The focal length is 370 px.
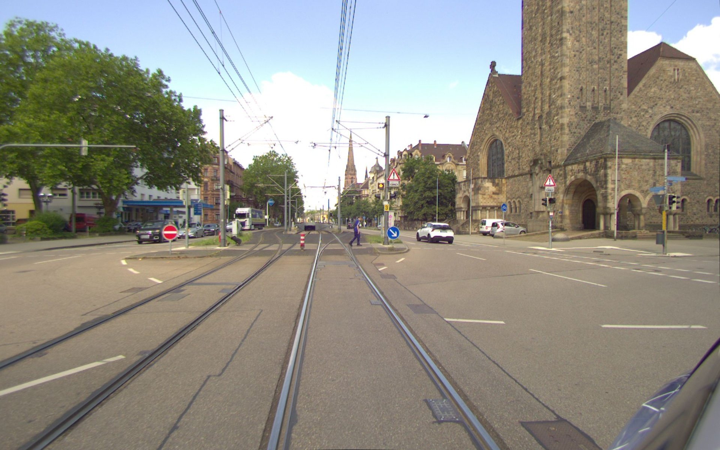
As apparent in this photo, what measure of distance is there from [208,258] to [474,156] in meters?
47.7

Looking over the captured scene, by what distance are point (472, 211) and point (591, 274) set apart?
140 feet

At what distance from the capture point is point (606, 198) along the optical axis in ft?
101

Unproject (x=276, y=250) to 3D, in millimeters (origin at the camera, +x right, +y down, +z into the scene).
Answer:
(-3858, 1413, 18185)

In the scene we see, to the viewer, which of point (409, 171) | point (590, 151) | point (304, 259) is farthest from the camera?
point (409, 171)

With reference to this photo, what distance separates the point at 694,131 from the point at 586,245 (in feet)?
95.4

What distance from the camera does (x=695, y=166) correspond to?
4037cm

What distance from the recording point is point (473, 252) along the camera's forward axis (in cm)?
1823

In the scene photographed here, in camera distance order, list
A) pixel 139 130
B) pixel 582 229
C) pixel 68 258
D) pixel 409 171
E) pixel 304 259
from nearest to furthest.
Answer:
pixel 304 259 < pixel 68 258 < pixel 582 229 < pixel 139 130 < pixel 409 171

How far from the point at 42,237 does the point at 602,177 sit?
45666mm

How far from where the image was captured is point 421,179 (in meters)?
60.0

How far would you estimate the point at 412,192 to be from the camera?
62.5m

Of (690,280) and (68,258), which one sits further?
(68,258)

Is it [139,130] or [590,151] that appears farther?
[139,130]

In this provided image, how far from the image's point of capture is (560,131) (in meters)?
36.4

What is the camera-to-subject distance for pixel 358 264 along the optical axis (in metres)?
12.7

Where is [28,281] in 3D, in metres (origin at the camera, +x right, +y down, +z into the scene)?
(-8.36, 1.51, 9.52)

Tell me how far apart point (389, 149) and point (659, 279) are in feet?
49.1

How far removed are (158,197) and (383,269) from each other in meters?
81.0

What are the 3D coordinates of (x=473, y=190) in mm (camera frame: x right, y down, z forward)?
(15027, -3681, 47525)

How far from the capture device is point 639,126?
3871 centimetres

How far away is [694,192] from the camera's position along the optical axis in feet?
130
